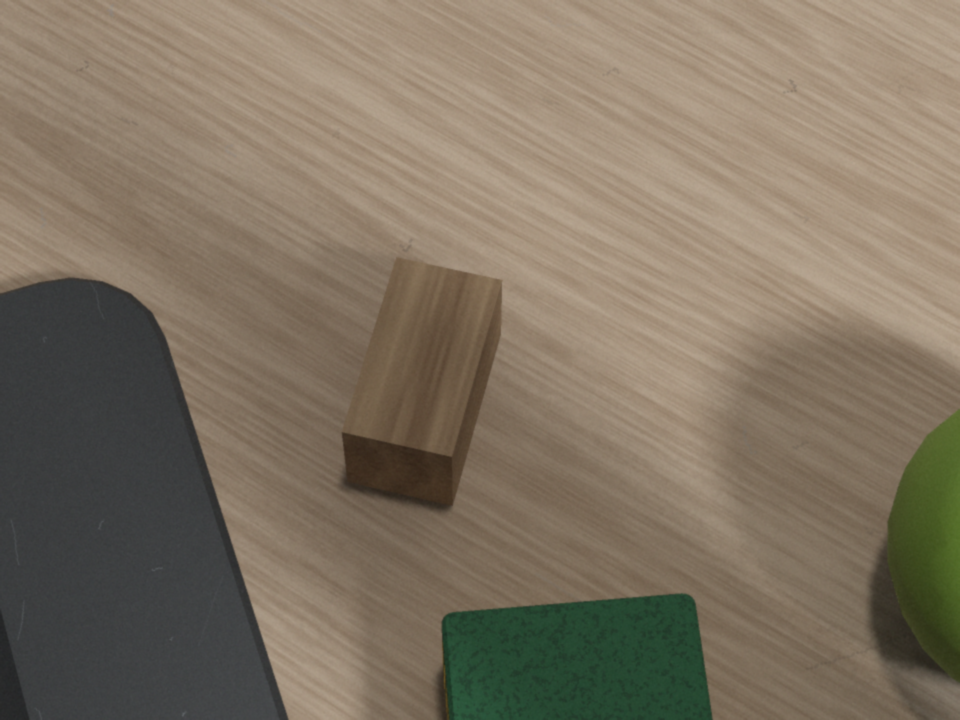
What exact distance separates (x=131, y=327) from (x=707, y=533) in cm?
14.8

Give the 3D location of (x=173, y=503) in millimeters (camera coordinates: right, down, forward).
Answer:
(-72, 34, 519)

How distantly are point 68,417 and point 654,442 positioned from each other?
0.463 feet

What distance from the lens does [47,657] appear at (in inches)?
19.69

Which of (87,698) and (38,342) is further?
(38,342)

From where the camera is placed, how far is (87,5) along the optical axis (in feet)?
1.971

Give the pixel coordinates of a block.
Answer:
(423, 381)

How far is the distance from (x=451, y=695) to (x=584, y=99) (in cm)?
18.2

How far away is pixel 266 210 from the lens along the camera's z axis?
56.9 centimetres

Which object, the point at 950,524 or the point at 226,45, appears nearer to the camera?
the point at 950,524

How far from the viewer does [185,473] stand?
0.522m

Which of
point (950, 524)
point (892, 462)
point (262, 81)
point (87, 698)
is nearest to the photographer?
point (950, 524)

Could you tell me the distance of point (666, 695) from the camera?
477 mm

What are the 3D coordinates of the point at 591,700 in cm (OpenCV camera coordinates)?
(2.4, 7.3, 47.6)

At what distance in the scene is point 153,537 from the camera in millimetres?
514

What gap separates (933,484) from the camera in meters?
0.473

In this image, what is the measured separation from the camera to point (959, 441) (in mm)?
474

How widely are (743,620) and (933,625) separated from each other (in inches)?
2.19
